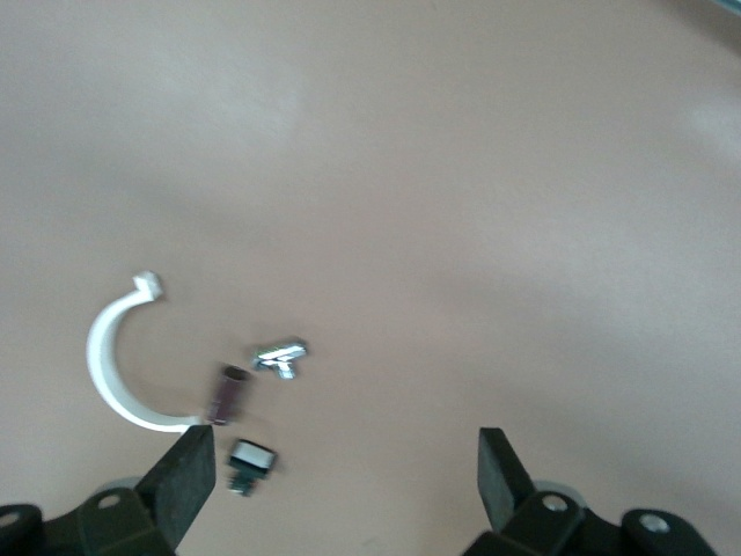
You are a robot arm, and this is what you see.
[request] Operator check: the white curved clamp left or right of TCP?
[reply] left
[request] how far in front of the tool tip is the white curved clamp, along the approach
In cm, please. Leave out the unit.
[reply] 32.4
